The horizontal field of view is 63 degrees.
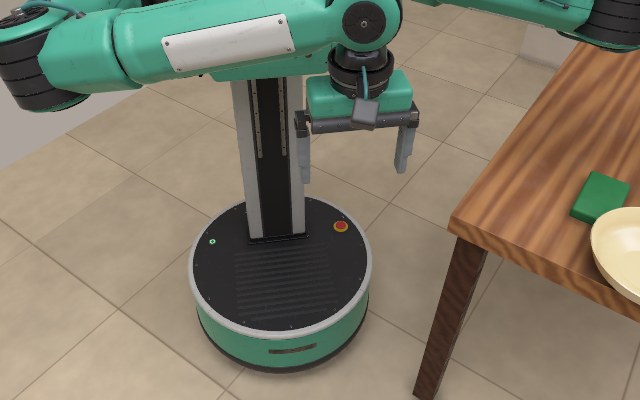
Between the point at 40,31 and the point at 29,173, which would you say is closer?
the point at 40,31

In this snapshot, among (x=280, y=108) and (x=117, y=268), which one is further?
(x=117, y=268)

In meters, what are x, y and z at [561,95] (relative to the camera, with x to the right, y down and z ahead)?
(0.616, -0.266, 1.339)

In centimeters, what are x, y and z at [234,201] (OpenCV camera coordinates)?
(-35.7, 0.6, 219.2)

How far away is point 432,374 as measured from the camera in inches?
57.71

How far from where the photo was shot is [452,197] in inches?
87.32

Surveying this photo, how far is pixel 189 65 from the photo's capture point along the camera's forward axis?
52.7cm

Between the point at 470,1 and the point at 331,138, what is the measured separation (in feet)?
5.33

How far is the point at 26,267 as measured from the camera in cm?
194.0

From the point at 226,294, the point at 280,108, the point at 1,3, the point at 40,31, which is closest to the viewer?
the point at 40,31

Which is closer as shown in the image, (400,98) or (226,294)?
(400,98)

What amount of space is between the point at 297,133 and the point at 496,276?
1538mm

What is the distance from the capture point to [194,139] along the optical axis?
248.6 cm

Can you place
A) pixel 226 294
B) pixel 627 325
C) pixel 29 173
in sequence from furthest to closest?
pixel 29 173
pixel 627 325
pixel 226 294

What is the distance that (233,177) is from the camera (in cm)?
229.8

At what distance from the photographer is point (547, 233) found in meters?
1.00

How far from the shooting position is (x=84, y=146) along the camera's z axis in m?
2.44

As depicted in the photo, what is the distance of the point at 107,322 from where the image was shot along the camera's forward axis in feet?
5.83

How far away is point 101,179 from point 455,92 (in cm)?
180.7

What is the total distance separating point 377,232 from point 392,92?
154.3 centimetres

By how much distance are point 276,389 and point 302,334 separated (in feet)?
0.91

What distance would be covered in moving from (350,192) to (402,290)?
531mm

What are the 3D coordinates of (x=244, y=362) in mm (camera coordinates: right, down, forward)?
(-227, 488, 1578)
